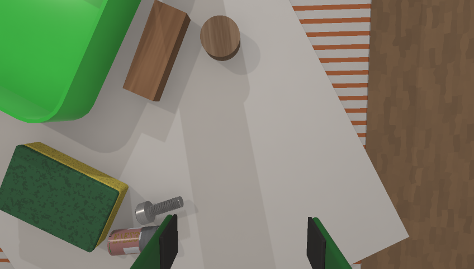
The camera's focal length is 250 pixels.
Operator: What's the forward offset of the block near 157,51 from the fingertips along the tool axis?
Robot: Roughly 111 mm ahead of the tips.
Operator: What forward distance along the approach axis separates the fingertips from the sponge near 61,195?
Robot: Approximately 102 mm.
Operator: How should I move — left/right, up/down — so the gripper aims at the block near 157,51?
Robot: Move the gripper 82 mm left and 125 mm up.
